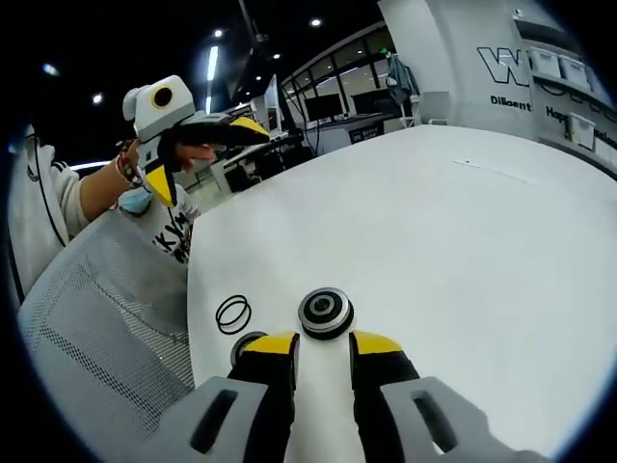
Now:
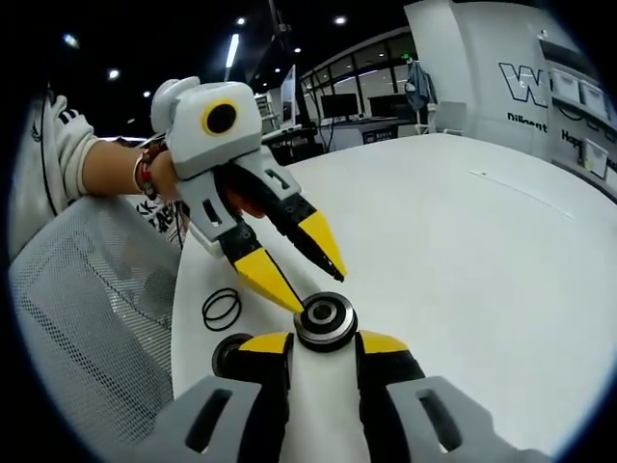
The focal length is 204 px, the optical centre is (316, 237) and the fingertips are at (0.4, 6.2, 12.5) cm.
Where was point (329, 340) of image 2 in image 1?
[329, 328]
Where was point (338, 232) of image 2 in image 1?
[331, 234]
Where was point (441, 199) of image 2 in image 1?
[425, 191]
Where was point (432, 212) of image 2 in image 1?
[417, 205]
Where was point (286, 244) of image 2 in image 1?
[284, 249]
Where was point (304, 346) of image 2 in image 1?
[307, 335]
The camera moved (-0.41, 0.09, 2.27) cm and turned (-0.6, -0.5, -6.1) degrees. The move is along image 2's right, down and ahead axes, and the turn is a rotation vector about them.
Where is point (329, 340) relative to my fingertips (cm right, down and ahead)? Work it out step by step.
Same point in image 1: (329, 328)
Lens distortion: too large to triangulate
Estimated depth ≈ 11.7 cm
Right of the camera ≈ 0.8 cm
Down from the camera ≈ 6.5 cm
Offset = (right, down, depth) - fingertips = (0.8, 6.5, 11.7) - (0.4, 6.2, 12.5) = (0.4, 0.3, -0.8) cm
Would closing now pinch that exact spot? yes
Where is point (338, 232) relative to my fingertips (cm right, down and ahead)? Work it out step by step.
Same point in image 1: (331, 234)
Lens distortion: small
With the camera's turn undone = (331, 234) rotated by (0.6, 0.5, 6.1) degrees = (333, 234)
Shift in x = 333 - 338 = -5 px, too small to triangulate
Estimated depth ≈ 24.4 cm
Right of the camera = (x - centre x) * depth / focal length = (338 - 316) * 24.4 / 204 = 2.6 cm
Down from the camera = (y - centre y) * depth / focal length = (232 - 237) * 24.4 / 204 = -0.6 cm
Offset = (right, down, depth) - fingertips = (2.6, -0.6, 24.4) - (0.4, 6.2, 12.5) = (2.2, -6.8, 11.9) cm
Would closing now pinch that exact spot? no
